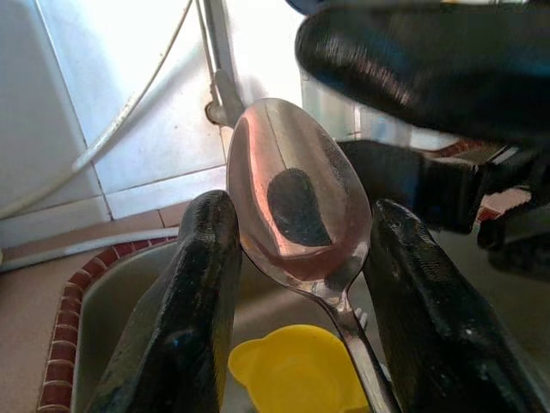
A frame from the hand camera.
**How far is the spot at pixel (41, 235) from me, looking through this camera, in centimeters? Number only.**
41.3

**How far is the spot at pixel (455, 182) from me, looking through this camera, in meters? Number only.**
0.125

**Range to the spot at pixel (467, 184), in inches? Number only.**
4.8

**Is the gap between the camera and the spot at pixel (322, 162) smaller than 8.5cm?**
No

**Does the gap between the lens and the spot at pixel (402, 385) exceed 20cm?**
No

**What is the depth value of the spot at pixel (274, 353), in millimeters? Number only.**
365

